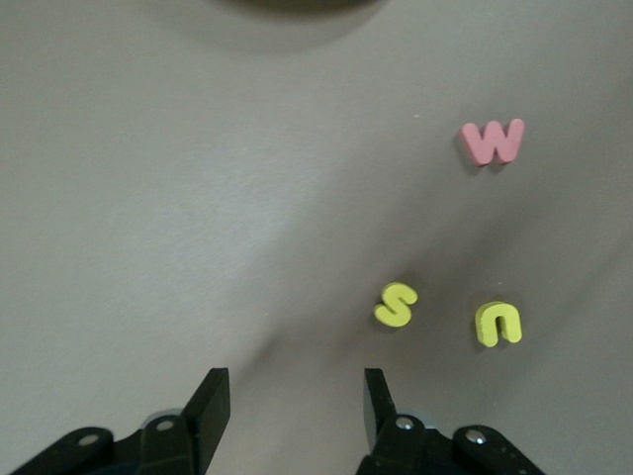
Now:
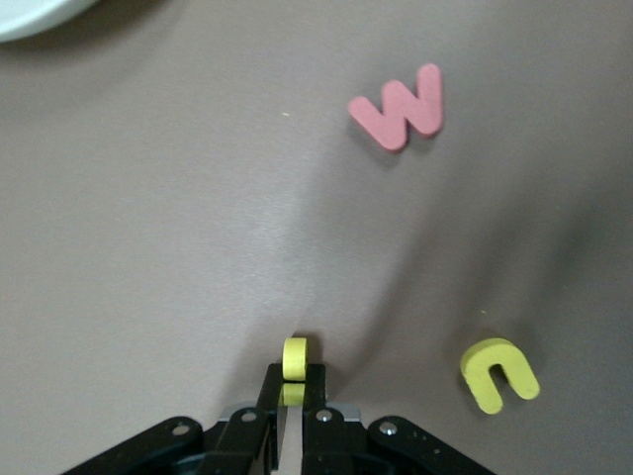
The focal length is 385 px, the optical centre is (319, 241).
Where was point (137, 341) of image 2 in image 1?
[258, 238]
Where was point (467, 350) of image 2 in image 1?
[484, 304]
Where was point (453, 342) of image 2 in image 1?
[476, 297]
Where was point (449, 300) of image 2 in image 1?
[482, 270]
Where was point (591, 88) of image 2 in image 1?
[601, 168]
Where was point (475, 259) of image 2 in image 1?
[505, 249]
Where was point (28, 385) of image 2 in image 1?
[155, 247]
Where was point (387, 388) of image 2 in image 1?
[426, 316]
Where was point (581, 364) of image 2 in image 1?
[545, 331]
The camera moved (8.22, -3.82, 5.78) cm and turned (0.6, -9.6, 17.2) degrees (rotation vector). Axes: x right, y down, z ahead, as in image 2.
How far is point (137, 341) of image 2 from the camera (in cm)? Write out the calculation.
Same point in image 1: (258, 238)
Lens distortion: small
Without the rotation = (258, 238) rotated by (-0.6, 9.6, -17.2) degrees = (324, 250)
Parallax in x = 324 - 137 = 187 px
Pixels from centre = 324 - 319 = 5 px
Depth = (focal length * move right - pixels from centre * move ahead) / parallax = (385 * 8.22 - 5 * 5.78) / 187 = (3164.7 - 28.9) / 187 = 3135.8 / 187 = 16.8 cm
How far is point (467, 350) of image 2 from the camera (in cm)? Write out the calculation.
Same point in image 1: (484, 304)
Lens distortion: small
Without the rotation = (484, 304) rotated by (-0.6, 9.6, -17.2) degrees = (580, 247)
Parallax in x = 580 - 467 = 113 px
Pixels from centre = 580 - 319 = 261 px
Depth = (focal length * move right - pixels from centre * move ahead) / parallax = (385 * 8.22 - 261 * 5.78) / 113 = (3164.7 - 1508.58) / 113 = 1656.12 / 113 = 14.7 cm
